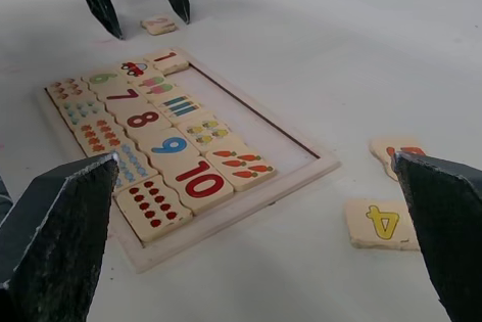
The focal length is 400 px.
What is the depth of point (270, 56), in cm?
35.3
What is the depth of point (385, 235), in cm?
18.8
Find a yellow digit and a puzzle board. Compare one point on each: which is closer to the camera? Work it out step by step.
Yellow digit: at (384, 220), depth: about 19.5 cm
Puzzle board: at (228, 135), depth: about 25.4 cm
Depths: 19.5 < 25.4
Closer: yellow digit
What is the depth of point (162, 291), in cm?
17.1
